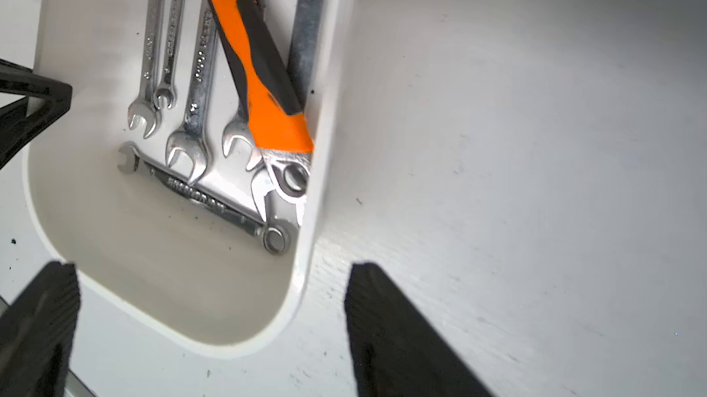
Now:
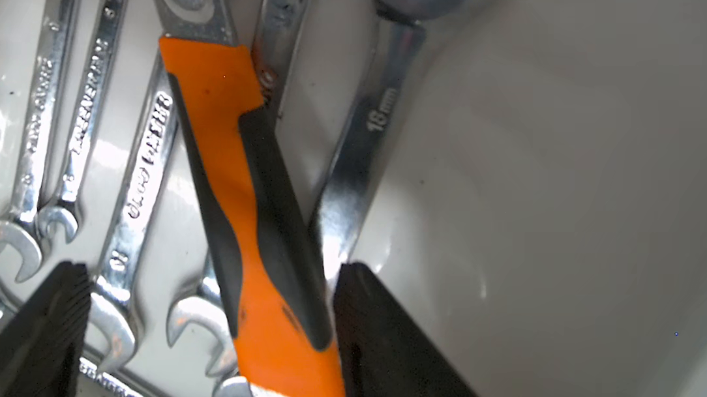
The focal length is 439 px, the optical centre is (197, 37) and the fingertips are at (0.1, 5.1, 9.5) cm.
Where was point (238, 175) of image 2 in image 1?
[238, 28]
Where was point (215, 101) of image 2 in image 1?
out of view
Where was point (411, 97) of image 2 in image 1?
out of view
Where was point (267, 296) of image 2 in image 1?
[259, 90]
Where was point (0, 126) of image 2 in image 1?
[132, 50]
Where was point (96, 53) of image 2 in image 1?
out of view
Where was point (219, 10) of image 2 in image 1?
out of view
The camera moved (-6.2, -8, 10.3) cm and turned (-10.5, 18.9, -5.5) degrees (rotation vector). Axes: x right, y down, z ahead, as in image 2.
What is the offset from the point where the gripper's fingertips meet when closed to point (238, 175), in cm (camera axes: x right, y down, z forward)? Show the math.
In image 1: (238, 28)
Lens distortion: small
Without the rotation = (238, 28) rotated by (10.5, -18.9, 5.5) degrees = (95, -59)
Parallax in y = -59 − 175 = -234 px
Pixels from centre = -59 − 37 = -96 px
Depth = (focal length × move down − pixels from centre × move ahead) / parallax = (439 × (-8) − (-96) × 10.3) / (-234) = (-3512 − (-988.8)) / (-234) = -2523.2 / (-234) = 10.8 cm
Right of the camera ≈ 1.0 cm
Down from the camera ≈ 3.2 cm
From the fingertips = (right, down, depth) − fingertips = (1.0, 3.2, 10.8) − (0.1, 5.1, 9.5) = (0.9, -1.9, 1.3) cm
Would the fingertips close on that exact spot? no
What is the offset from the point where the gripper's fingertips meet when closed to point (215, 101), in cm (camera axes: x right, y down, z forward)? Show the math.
In image 1: out of view, so can't triangulate
Estimated depth ≈ 10.8 cm
Right of the camera = (x − centre x) × depth / focal length = (215 − 197) × 10.8 / 439 = 0.4 cm
Down from the camera = (y − centre y) × depth / focal length = (101 − 37) × 10.8 / 439 = 1.6 cm
From the fingertips = (right, down, depth) − fingertips = (0.4, 1.6, 10.8) − (0.1, 5.1, 9.5) = (0.3, -3.5, 1.3) cm
Would the fingertips close on that exact spot? no
